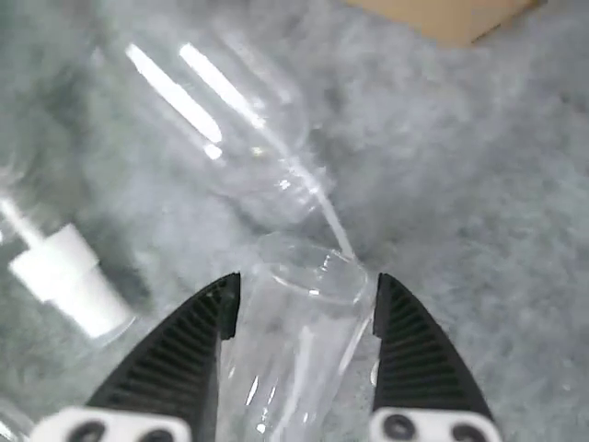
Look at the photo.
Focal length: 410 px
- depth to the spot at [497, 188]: 15.4 cm
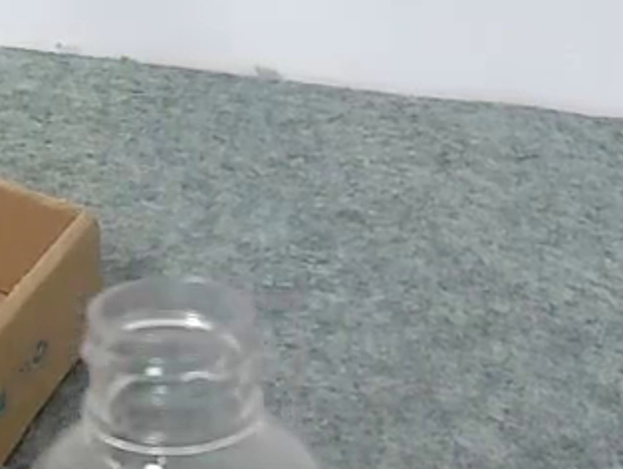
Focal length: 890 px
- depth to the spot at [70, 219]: 26.8 cm
